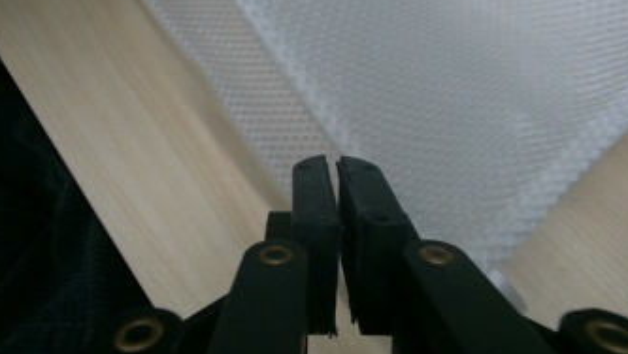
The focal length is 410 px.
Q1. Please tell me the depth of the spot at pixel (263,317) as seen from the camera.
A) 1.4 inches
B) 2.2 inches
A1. B)

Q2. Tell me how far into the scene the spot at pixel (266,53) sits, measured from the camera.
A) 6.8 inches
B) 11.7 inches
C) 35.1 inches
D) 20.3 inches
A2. A)

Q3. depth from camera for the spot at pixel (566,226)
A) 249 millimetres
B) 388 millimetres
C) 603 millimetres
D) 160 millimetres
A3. D)

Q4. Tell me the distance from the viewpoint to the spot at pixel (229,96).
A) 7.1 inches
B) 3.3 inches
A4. A)

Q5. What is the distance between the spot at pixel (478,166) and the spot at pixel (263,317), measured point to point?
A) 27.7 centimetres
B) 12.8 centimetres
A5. B)

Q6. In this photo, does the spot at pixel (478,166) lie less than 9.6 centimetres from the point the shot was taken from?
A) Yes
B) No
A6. B)

